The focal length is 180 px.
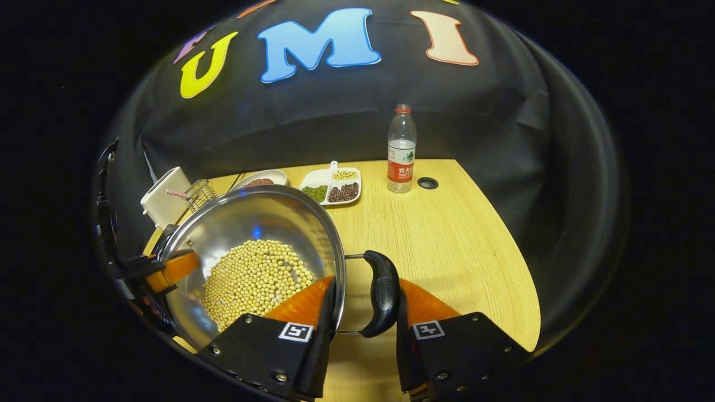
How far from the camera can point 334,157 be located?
560 mm

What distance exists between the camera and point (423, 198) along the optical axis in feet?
1.29

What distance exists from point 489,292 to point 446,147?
1.573 feet

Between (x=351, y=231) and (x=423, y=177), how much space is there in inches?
10.54

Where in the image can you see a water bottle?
(401,148)

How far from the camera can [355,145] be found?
0.53m

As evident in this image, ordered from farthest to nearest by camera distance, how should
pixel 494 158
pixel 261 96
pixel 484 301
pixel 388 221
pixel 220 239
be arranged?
pixel 494 158, pixel 261 96, pixel 388 221, pixel 220 239, pixel 484 301

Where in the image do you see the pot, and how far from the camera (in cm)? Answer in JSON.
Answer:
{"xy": [251, 223], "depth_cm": 22.7}

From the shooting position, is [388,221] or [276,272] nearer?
[276,272]

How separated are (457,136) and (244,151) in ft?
2.38

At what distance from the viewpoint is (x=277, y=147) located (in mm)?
531

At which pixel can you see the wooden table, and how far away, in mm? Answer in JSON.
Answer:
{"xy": [447, 240], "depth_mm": 289}

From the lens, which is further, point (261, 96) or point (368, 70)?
point (261, 96)

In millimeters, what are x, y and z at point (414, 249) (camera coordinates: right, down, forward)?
(94, 85, 287)

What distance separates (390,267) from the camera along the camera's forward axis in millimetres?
118

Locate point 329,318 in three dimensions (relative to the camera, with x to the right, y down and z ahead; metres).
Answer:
(-0.017, 0.074, 0.083)

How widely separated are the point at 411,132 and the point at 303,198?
0.26m

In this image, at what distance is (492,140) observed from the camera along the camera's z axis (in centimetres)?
43.4

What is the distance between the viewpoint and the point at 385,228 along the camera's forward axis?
1.099 ft

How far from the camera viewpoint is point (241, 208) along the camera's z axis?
0.22m
